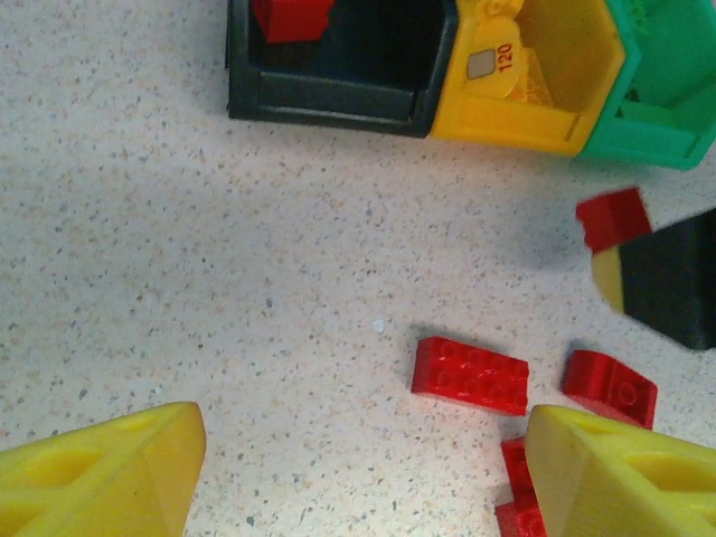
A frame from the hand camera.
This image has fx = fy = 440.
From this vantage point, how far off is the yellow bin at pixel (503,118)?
It's 11in away.
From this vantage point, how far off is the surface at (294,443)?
It's 9in away.
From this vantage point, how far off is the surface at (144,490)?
It's 3in away.
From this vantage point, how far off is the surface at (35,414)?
It's 7in away.
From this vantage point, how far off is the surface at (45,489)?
It's 2in away.
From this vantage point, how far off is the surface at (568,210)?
It's 13in away.
